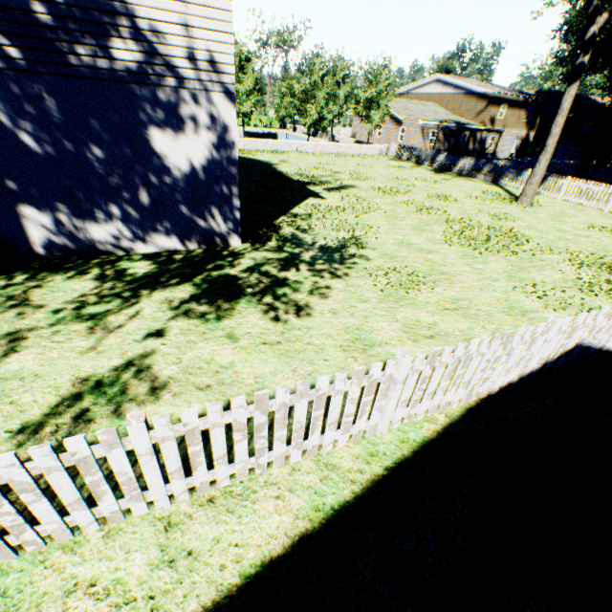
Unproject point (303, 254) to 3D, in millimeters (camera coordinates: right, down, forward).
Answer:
(-66, -1409, 8430)

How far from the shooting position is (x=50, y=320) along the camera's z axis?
519 centimetres

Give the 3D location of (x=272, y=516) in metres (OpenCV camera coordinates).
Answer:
(-0.33, 2.05, 2.97)

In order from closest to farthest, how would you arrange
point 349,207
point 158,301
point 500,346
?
point 500,346, point 158,301, point 349,207

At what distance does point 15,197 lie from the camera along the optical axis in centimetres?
627

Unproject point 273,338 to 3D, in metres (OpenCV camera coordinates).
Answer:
(-0.55, 0.55, 5.29)

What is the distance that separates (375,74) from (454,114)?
60.0 ft

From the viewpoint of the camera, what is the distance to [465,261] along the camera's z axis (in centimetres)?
897

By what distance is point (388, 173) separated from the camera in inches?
870

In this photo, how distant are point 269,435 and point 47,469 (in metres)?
2.11

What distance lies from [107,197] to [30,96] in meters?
1.98

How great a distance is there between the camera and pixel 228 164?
7434 millimetres

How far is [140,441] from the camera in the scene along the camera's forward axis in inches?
92.9

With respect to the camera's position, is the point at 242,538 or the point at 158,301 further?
the point at 158,301

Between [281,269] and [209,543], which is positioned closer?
[209,543]

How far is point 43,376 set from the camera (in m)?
4.19

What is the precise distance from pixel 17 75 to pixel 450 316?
9.22 metres

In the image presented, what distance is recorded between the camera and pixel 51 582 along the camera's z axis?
2.45 meters

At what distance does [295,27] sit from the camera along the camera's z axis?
75688mm

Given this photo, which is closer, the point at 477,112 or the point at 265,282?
the point at 265,282

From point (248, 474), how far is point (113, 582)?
1285 millimetres

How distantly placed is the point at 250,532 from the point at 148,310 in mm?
4218

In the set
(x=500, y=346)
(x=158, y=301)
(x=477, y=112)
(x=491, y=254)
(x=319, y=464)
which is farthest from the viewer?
(x=477, y=112)
